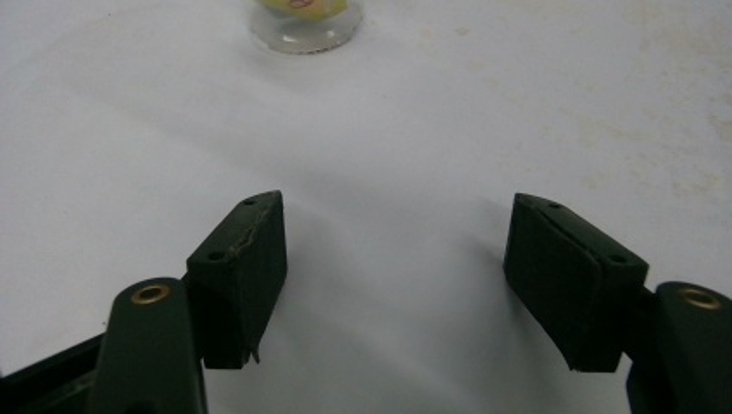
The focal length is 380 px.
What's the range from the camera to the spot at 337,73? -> From where the picture was taken, the spot at 337,73 is about 14.7cm away.
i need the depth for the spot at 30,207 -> In camera coordinates, the spot at 30,207 has a depth of 11.8cm.
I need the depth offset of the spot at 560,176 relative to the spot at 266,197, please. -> The spot at 560,176 sits deeper in the scene than the spot at 266,197, by 3.5cm.
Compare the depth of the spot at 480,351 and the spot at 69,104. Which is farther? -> Of the pair the spot at 480,351 and the spot at 69,104, the one farther out is the spot at 69,104.
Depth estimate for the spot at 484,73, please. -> The distance between the lens and the spot at 484,73 is 14.7cm.
